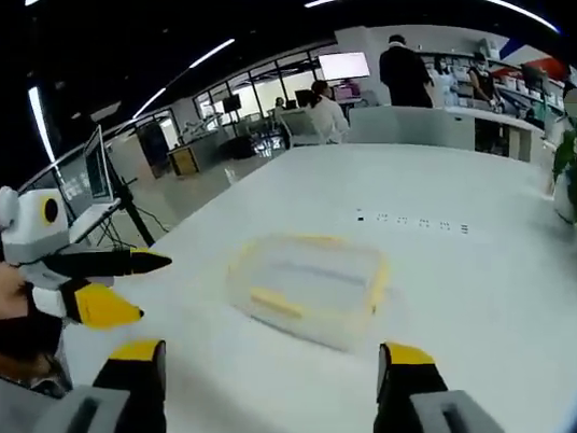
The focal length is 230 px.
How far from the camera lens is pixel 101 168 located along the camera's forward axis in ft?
1.667

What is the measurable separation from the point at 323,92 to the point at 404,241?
87.33 inches

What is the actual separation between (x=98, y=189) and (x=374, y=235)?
33.30 inches

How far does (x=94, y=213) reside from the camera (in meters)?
0.546

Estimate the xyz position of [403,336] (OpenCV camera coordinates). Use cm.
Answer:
(13.5, 13.2, 20.9)

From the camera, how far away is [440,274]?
0.268 metres

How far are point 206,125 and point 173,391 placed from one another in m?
5.488

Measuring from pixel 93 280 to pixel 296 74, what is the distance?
20.035ft

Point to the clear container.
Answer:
(313, 301)

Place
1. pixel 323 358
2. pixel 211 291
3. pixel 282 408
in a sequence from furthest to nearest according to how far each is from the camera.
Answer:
1. pixel 211 291
2. pixel 323 358
3. pixel 282 408

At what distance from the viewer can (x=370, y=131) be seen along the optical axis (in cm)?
90.4

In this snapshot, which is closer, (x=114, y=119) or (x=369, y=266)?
(x=369, y=266)

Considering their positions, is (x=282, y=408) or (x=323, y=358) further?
(x=323, y=358)

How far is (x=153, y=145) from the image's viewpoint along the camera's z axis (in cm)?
507.7

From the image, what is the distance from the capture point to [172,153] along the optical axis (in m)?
4.538

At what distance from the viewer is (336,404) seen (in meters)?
0.162

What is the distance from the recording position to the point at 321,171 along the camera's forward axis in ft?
2.377

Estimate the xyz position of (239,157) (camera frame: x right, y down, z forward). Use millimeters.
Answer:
(-1062, -1311, 4830)
